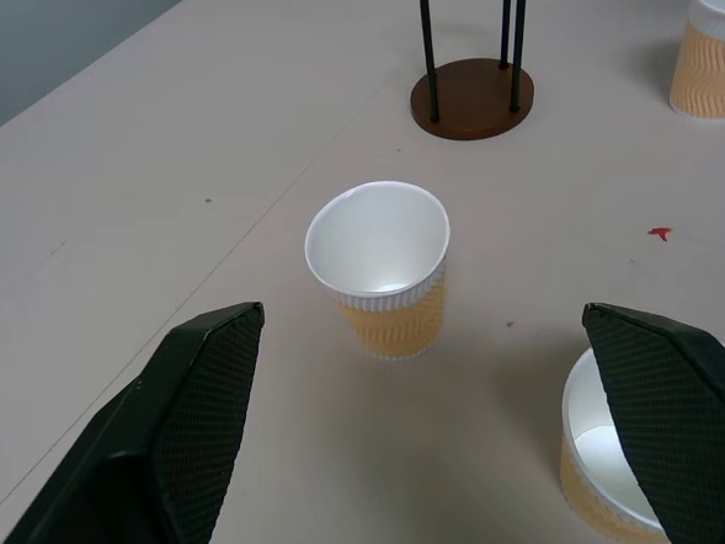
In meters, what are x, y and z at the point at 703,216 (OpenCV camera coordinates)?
(0.221, -0.036, 0.307)

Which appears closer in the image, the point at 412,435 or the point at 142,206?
the point at 412,435

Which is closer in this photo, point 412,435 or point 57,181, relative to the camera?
point 412,435

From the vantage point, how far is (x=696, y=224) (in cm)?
30.4

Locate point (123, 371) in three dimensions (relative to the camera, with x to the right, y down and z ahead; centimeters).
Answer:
(-16.9, 7.0, 34.2)

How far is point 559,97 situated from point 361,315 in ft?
0.928

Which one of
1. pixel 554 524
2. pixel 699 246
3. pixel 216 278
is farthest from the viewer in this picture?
pixel 216 278

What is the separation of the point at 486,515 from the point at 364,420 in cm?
8.2

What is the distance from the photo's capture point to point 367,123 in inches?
17.27

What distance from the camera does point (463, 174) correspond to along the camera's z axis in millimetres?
378

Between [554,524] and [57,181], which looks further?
[57,181]

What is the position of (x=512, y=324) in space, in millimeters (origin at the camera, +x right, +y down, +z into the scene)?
(92, 32, 296)

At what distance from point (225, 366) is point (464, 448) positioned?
0.691 ft

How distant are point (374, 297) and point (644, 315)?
14.7cm

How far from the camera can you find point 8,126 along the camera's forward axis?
0.604 meters

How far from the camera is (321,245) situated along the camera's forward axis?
259 millimetres

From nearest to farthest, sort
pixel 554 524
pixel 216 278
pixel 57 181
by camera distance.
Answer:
pixel 554 524 < pixel 216 278 < pixel 57 181

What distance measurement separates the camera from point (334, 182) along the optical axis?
1.325ft

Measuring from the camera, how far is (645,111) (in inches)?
14.75

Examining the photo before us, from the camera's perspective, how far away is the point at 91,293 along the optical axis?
0.396m

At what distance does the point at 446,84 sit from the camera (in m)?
0.437

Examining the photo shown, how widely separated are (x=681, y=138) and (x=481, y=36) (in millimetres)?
215
